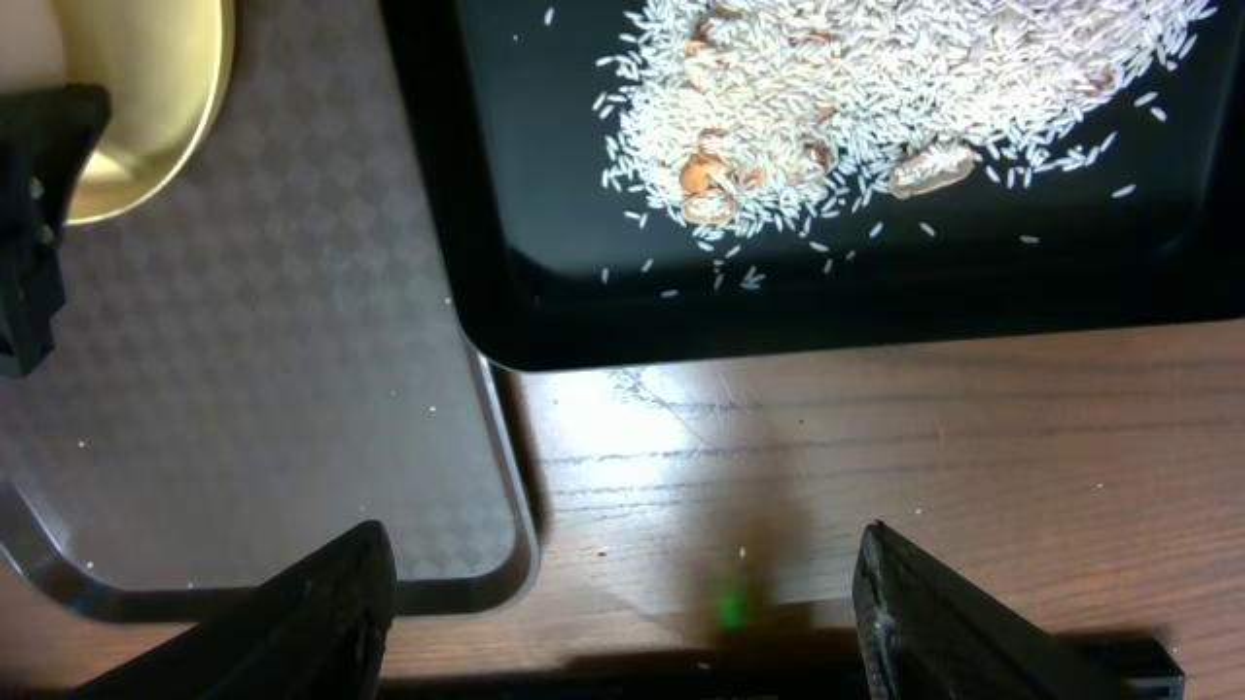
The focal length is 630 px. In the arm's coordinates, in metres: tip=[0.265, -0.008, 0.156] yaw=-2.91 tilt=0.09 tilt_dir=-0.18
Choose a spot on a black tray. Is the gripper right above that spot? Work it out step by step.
Black tray: at (1135, 261)
Going straight down, the gripper lands at: (654, 274)
Offset right in the image: about 0.173 m
Offset up in the image: about 0.013 m
Image right, in the arm's axes = (cos(yaw), sin(yaw)) = (cos(-2.91), sin(-2.91)) = (-0.973, -0.230)
Image up, in the arm's axes = (-sin(yaw), cos(yaw)) = (0.230, -0.973)
Move = offset right * image right + offset up * image up = 0.173 * (-0.973, -0.230) + 0.013 * (0.230, -0.973) = (-0.165, -0.052) m
Target = tip + move = (0.265, -0.008) + (-0.165, -0.052) = (0.100, -0.060) m
Distance to move = sqrt((-0.165)^2 + (-0.052)^2) = 0.173 m
Lined up (within 0.02 m)? 0.173 >= 0.02, so no
